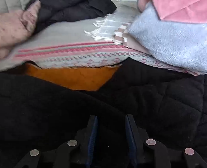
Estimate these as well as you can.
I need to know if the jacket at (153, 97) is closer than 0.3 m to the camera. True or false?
True
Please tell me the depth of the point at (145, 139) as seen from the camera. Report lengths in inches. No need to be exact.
About 3 in
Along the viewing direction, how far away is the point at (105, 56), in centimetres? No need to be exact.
About 26 cm
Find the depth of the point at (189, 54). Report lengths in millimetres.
About 188 mm
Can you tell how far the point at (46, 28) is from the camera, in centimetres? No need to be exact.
About 44 cm
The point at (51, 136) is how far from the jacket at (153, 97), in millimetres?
About 126 mm
